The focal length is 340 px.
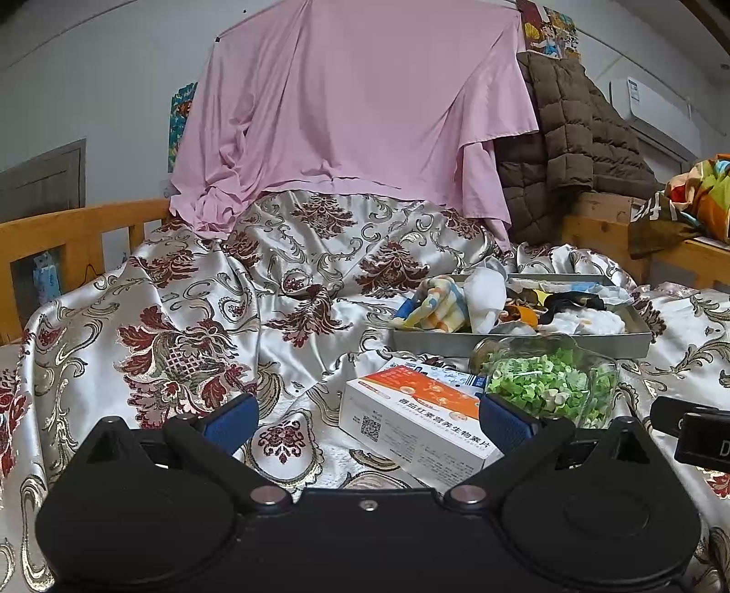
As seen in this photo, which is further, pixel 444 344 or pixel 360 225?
pixel 360 225

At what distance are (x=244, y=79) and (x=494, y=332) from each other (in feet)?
4.09

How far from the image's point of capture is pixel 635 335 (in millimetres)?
331

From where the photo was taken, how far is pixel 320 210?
830 mm

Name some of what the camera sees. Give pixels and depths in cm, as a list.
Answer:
- brown quilted jacket [566, 150]: 70.6 cm
- white sock [485, 296]: 44.7 cm
- striped pastel cloth [440, 305]: 46.9 cm
- grey metal tray [441, 344]: 42.8 cm
- pink sheet [356, 100]: 104.3 cm

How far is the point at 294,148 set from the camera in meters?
1.07

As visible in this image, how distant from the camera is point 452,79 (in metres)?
1.05

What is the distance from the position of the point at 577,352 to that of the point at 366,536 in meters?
0.34

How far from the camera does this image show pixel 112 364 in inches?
9.37

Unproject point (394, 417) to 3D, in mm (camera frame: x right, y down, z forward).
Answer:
(18, 74, 240)

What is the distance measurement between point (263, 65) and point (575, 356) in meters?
1.33

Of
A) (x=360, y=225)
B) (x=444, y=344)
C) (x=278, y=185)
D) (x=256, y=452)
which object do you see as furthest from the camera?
(x=278, y=185)

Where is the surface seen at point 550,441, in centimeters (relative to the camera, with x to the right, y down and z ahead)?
(4.8, 3.4, 7.8)

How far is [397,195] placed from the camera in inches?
37.11

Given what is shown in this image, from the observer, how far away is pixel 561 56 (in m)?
1.08

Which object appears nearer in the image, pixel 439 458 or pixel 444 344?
pixel 439 458

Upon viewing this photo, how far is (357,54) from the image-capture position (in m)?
1.00

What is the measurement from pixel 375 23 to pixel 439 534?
149.8 cm
